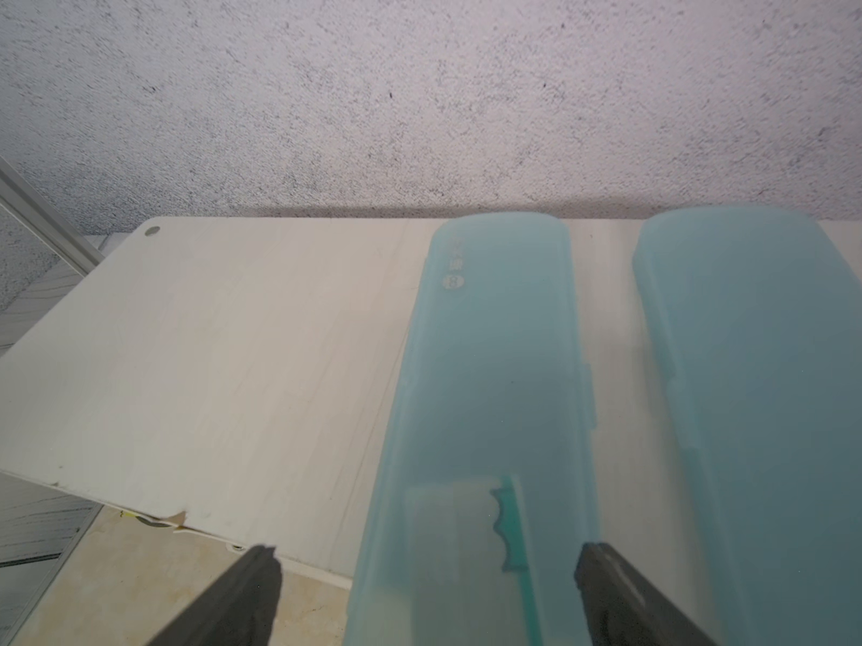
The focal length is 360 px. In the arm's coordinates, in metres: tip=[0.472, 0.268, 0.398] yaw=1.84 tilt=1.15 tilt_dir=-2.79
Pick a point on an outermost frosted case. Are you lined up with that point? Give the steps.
Outermost frosted case: at (484, 510)
Spot straight below the gripper: (445, 568)
Offset right in the picture: about 0.014 m
Offset up in the picture: about 0.016 m
Picture right, in the arm's axes = (cos(yaw), sin(yaw)) = (cos(1.84), sin(1.84)) = (-0.266, 0.964)
Picture up, in the arm's axes = (-sin(yaw), cos(yaw)) = (-0.964, -0.266)
Move = offset right * picture right + offset up * picture up = 0.014 * (-0.266, 0.964) + 0.016 * (-0.964, -0.266) = (-0.019, 0.009) m
Target = tip + move = (0.472, 0.268) + (-0.019, 0.009) = (0.453, 0.277) m
Distance to move = sqrt((-0.019)^2 + 0.009^2) = 0.021 m
Lined up (within 0.02 m)? 0.021 >= 0.02, so no
